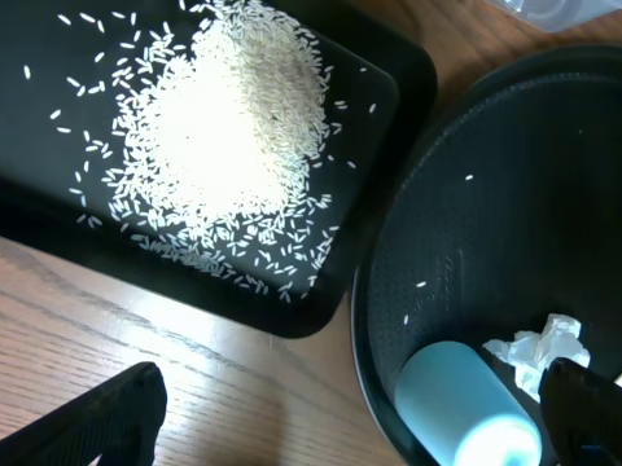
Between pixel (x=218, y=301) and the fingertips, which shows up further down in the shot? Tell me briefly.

In the shot, the fingertips appear further down.

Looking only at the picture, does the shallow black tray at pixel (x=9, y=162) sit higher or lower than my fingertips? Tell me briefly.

In the picture, the shallow black tray at pixel (x=9, y=162) appears higher than the fingertips.

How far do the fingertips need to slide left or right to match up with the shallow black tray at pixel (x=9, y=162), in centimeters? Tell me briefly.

Estimate: 19 centimetres left.

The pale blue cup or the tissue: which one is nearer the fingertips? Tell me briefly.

the pale blue cup

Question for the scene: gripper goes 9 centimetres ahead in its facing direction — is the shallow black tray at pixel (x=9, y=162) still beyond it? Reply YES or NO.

YES.

